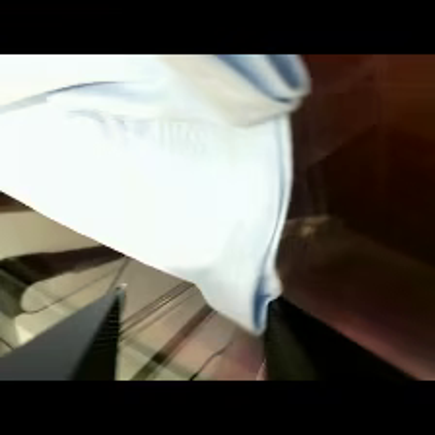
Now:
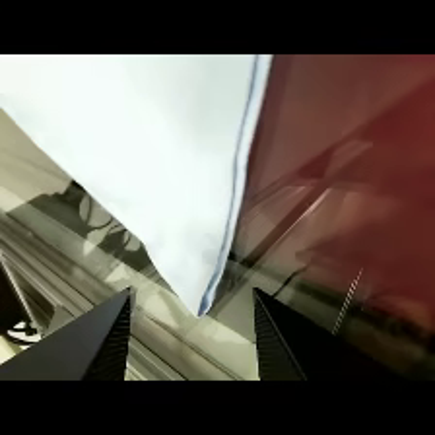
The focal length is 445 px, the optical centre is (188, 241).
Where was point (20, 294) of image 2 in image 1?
out of view
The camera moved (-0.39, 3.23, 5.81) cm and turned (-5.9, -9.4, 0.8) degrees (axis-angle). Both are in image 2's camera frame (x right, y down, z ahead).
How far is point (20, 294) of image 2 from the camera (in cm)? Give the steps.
Same point in image 1: out of view, so can't triangulate
Estimated depth ~ 62.7 cm
